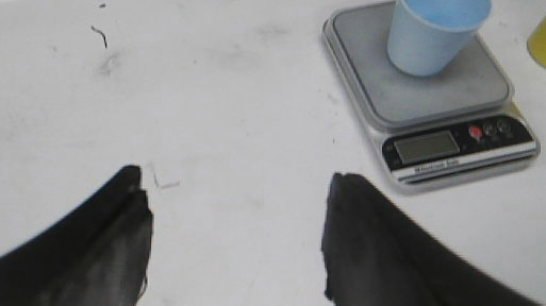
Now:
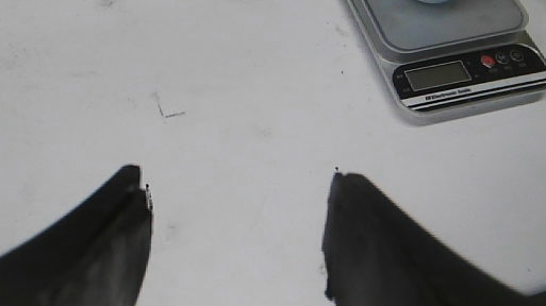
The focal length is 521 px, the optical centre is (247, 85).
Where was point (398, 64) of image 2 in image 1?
[387, 135]
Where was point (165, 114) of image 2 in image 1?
[160, 184]
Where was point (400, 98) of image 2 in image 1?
[390, 169]
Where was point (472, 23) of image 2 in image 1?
[459, 95]
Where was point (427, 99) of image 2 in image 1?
[416, 171]
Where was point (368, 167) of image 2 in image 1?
hidden
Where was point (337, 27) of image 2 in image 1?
[329, 94]
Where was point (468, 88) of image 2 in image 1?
[456, 160]
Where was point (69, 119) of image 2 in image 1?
[65, 193]
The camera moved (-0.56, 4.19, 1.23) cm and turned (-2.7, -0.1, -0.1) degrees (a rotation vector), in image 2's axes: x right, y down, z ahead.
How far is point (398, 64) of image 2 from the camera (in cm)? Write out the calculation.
Match in image 1: (387, 135)
Lens distortion: small
With the camera's turn undone = (387, 135) rotated by (2.7, 0.1, 0.1) degrees = (387, 111)
Parallax in y = 111 - 64 = 47 px
Pixels from centre = 111 - 85 = 26 px
Depth = (focal length * move down - pixels from centre * move ahead) / parallax = (521 * 4.19 - 26 * 1.23) / 47 = (2182.99 - 31.98) / 47 = 2151.01 / 47 = 45.8 cm
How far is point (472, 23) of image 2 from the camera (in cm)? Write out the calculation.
Match in image 1: (459, 95)
Lens distortion: small
With the camera's turn undone = (459, 95) rotated by (2.7, 0.1, 0.1) degrees = (460, 71)
Parallax in y = 71 - 23 = 48 px
Pixels from centre = 71 - 85 = -14 px
Depth = (focal length * move down - pixels from centre * move ahead) / parallax = (521 * 4.19 - (-14) * 1.23) / 48 = (2182.99 - (-17.22)) / 48 = 2200.21 / 48 = 45.8 cm
